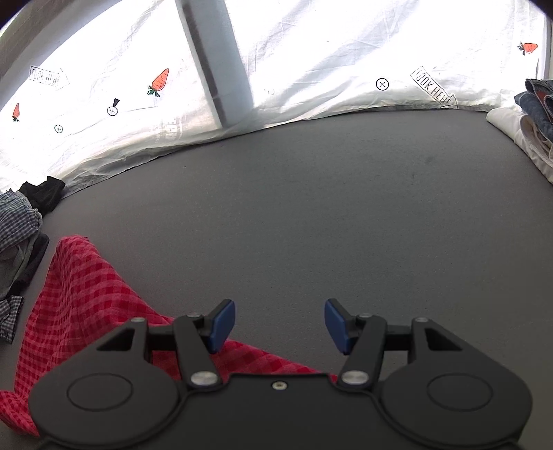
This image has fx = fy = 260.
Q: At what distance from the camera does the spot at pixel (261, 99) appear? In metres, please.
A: 0.442 metres
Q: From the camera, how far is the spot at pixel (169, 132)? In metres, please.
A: 0.489 metres
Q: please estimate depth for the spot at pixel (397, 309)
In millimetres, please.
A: 199 millimetres
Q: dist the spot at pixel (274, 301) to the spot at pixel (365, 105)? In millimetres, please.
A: 425 millimetres
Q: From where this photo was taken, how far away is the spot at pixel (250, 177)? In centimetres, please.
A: 36.8 centimetres
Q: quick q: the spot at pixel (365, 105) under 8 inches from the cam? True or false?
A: false
